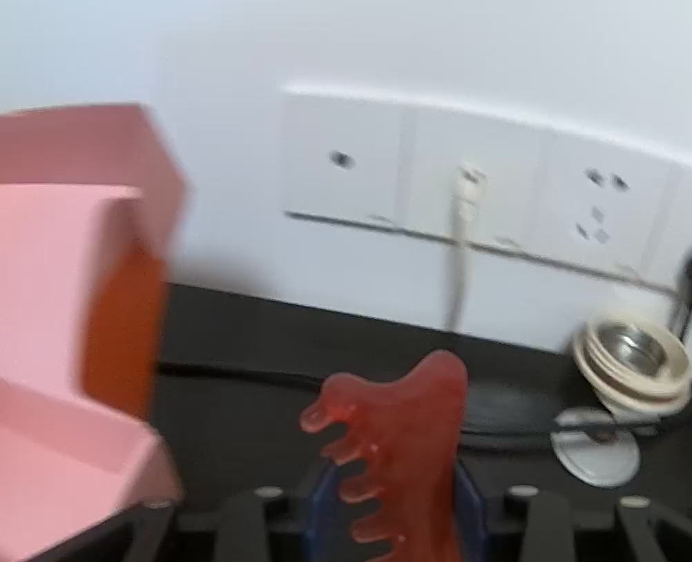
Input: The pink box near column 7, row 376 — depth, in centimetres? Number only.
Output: 24.5
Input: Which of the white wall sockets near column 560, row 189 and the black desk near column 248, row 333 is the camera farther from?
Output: black desk
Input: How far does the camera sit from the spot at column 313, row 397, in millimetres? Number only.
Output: 318
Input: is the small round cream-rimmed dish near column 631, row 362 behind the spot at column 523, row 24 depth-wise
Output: yes
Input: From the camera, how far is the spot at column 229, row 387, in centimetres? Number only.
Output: 32.3
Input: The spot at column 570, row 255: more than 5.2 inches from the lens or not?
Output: yes
